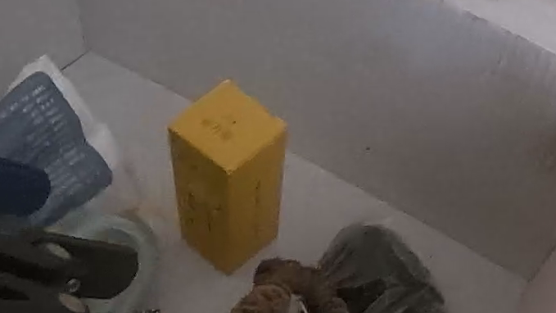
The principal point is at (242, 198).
Prompt: Report x, y, z in millimetres for the dark packet, relative to the camera, with axes x right, y down, z forward.
Response: (52, 29, 214)

